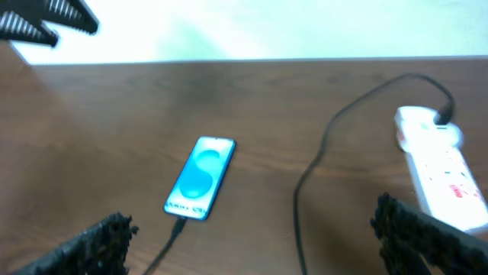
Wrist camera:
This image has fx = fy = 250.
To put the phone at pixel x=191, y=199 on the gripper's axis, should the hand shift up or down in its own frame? down
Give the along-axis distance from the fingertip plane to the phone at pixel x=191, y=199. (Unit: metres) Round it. 0.24
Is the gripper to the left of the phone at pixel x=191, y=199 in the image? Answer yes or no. no
